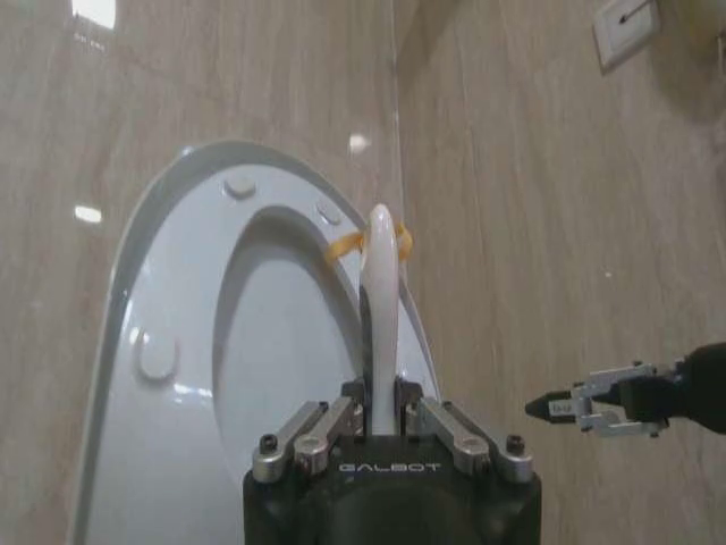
camera distance: pixel (239, 393) less than pixel (622, 229)?

yes

In this picture, how far from the camera is pixel (248, 235) in mm? Use a full sentence.

Along the camera's viewing axis, pixel (248, 235) is 476 mm out.

Report the depth value at pixel (698, 49). Use mm. Use a full sentence.

The scene depth at pixel (698, 49) is 547 mm.

What distance separates pixel (30, 504) from the camera in mm? Use a full sentence.

From the lens, pixel (30, 504) is about 524 mm away.

Pixel (543, 333) closer than pixel (248, 208)?

no

Could you tell me how far apart pixel (698, 49) and pixel (543, 333) really are in mm? Use a full sentence.

The actual distance between pixel (698, 49) and pixel (543, 333) is close to 396 mm.

